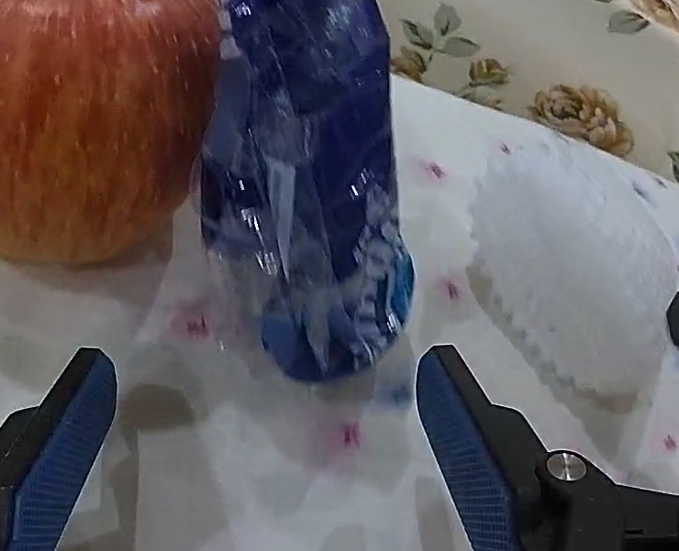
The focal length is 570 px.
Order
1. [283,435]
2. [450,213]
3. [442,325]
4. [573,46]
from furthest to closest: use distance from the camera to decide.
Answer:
1. [573,46]
2. [450,213]
3. [442,325]
4. [283,435]

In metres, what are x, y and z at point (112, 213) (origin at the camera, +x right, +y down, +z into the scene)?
(-0.047, -0.013, 0.111)

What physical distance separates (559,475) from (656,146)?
2.580 ft

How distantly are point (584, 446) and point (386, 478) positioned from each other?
0.073m

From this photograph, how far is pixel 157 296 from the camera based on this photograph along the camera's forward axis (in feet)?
0.487

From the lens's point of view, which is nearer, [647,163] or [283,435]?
[283,435]

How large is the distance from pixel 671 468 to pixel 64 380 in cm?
19.7

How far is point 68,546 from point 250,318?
2.65 inches

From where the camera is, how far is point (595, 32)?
68.4cm

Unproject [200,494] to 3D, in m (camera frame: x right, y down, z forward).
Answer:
(-0.031, 0.052, 0.122)

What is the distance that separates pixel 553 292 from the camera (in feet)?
0.521

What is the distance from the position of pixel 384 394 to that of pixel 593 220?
0.256 ft

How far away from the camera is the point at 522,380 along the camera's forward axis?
176 millimetres

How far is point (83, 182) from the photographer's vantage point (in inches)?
3.98

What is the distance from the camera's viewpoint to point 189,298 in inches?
6.00

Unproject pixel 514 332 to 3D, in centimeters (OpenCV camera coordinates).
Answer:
(6.0, 2.0, 18.7)

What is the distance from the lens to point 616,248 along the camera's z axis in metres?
0.154

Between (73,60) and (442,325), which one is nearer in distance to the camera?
(73,60)

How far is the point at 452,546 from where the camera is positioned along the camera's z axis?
0.136m

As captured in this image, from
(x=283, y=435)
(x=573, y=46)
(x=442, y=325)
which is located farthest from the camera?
(x=573, y=46)

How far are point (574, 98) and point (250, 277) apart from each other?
743 millimetres

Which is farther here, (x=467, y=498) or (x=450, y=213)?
(x=450, y=213)

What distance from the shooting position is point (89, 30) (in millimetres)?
91
